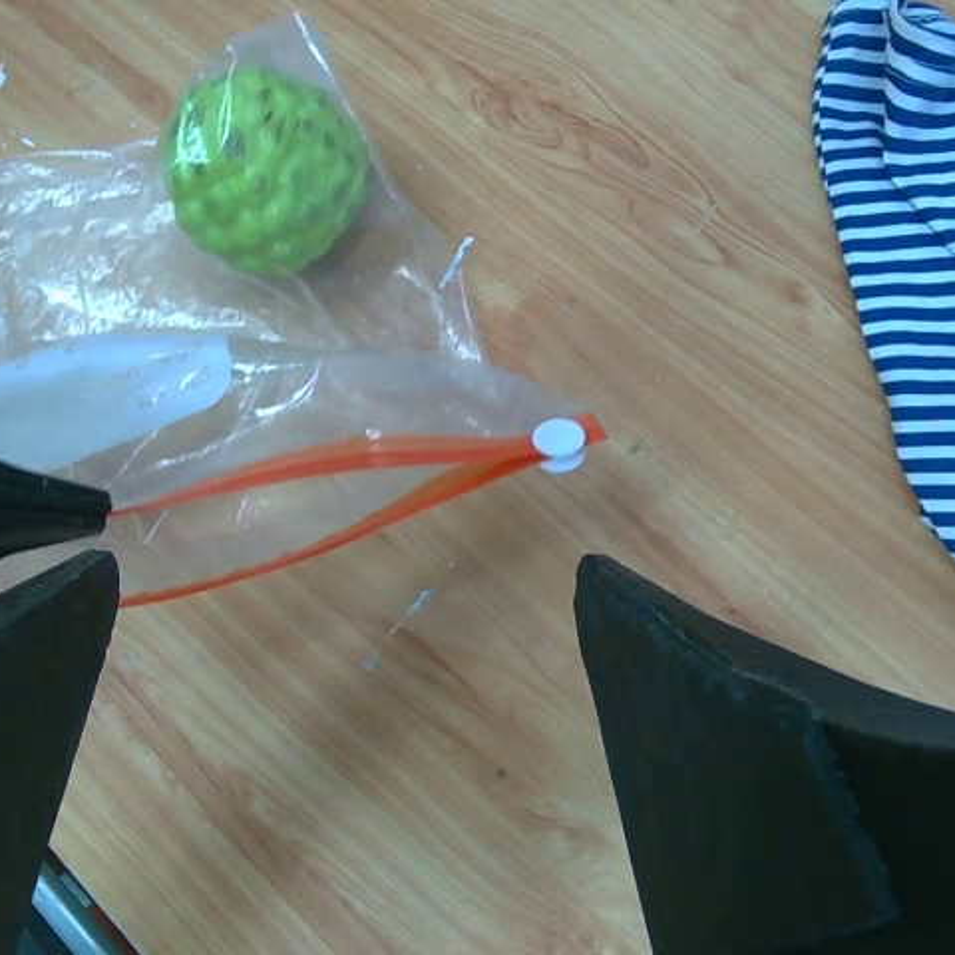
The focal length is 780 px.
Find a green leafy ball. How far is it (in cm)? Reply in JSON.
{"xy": [263, 170], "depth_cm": 27.1}
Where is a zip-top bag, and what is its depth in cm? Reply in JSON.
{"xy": [144, 379], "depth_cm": 24.2}
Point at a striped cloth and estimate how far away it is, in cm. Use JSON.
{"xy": [940, 259], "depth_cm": 28.4}
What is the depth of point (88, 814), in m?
0.316
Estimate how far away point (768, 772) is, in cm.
7.7
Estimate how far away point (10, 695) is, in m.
0.108
